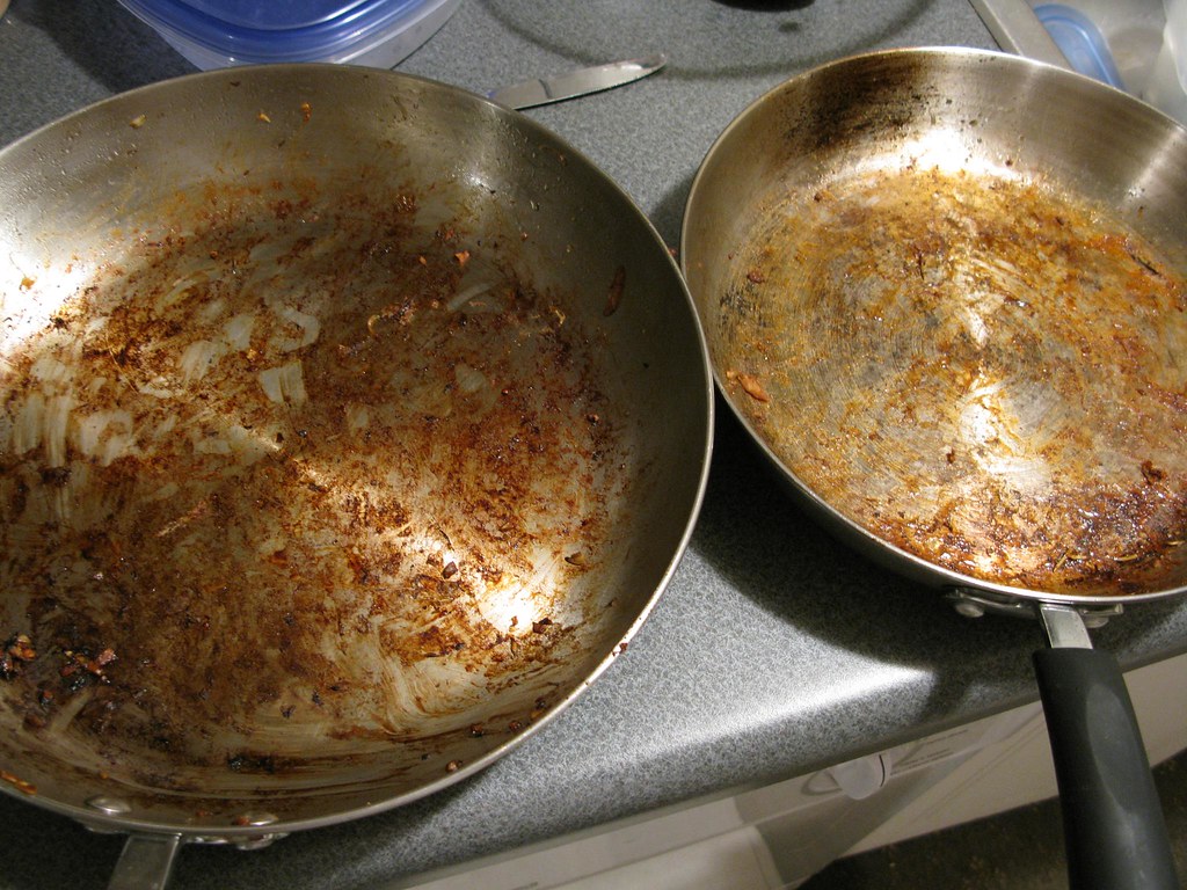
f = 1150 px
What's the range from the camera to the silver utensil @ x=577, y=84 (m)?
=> It's roughly 0.674 meters from the lens.
